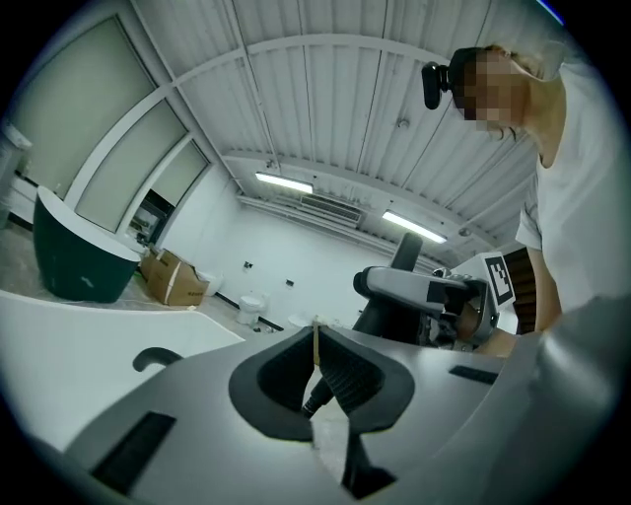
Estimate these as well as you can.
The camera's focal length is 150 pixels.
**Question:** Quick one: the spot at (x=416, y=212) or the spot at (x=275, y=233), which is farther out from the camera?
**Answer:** The spot at (x=275, y=233) lies farther out.

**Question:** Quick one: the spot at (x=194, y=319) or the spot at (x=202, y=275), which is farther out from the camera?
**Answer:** The spot at (x=202, y=275) lies farther out.

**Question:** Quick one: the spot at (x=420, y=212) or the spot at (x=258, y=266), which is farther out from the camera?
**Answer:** The spot at (x=258, y=266) lies farther out.

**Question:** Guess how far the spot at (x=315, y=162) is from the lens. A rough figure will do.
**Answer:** Estimated at 2.2 meters.

